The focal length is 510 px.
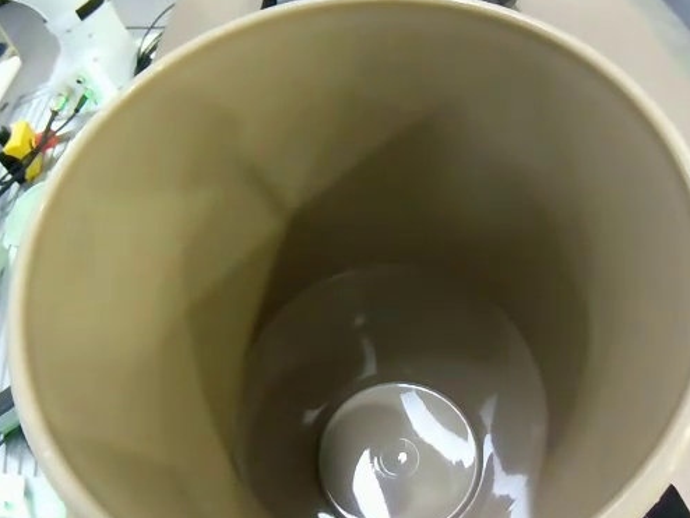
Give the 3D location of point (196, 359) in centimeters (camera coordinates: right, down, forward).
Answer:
(-3.9, 2.6, 12.7)

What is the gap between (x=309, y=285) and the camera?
161 mm

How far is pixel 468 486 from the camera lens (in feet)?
0.44

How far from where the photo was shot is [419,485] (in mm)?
138

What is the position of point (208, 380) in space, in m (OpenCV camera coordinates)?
(-0.037, 0.033, 0.132)

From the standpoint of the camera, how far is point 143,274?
111 mm

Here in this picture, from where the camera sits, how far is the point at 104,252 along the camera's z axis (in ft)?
0.33

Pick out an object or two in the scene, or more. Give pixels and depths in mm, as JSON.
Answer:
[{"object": "empty tumbler", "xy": [391, 341], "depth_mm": 158}]

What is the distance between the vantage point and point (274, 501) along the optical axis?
0.435ft

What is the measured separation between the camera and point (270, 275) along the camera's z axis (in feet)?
0.49

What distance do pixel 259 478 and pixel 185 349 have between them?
0.145 feet

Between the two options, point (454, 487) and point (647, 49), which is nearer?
point (454, 487)

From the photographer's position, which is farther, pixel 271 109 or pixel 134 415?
pixel 271 109

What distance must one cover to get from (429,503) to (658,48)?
0.52 metres

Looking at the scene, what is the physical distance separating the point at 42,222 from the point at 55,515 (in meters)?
0.53

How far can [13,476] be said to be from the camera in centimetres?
47.9

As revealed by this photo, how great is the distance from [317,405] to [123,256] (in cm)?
7.8

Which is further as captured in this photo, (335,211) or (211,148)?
(335,211)
